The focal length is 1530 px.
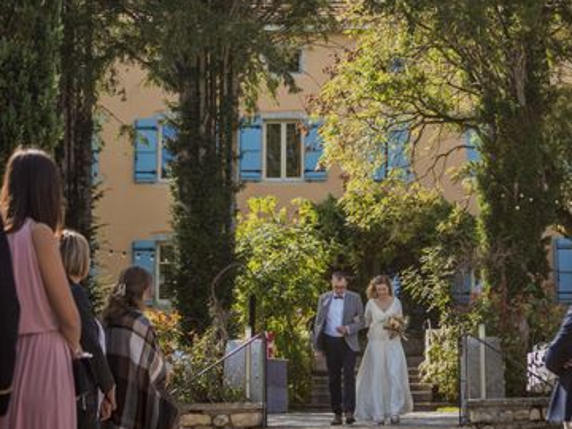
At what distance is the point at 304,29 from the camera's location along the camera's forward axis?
24.2 m

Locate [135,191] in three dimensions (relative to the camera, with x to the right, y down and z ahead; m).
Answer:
(-3.83, -0.59, 39.37)

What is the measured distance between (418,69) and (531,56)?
4204 mm

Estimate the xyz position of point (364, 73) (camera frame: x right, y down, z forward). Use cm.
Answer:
(144, -257, 2791)

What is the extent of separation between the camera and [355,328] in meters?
20.7

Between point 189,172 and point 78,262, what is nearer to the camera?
point 78,262

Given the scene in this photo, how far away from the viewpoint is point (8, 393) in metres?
5.56

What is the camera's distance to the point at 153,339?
30.6 feet

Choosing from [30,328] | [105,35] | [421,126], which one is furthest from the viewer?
[421,126]

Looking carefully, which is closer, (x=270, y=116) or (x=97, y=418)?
(x=97, y=418)

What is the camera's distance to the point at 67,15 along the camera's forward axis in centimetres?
2315

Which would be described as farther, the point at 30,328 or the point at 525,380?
the point at 525,380

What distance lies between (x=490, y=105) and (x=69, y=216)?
659cm

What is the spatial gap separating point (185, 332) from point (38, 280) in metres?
15.6

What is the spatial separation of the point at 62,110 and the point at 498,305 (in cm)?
769

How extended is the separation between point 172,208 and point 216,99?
1.82 m

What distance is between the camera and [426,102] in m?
27.8

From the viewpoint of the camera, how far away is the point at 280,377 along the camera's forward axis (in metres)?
25.0

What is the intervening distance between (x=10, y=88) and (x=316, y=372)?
12.2 meters

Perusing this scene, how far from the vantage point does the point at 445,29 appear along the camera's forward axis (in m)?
23.0

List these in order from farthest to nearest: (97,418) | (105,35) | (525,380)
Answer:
(105,35) > (525,380) > (97,418)

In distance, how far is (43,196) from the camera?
690cm

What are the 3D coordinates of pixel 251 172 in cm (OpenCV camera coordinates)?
(-86, -106, 3878)
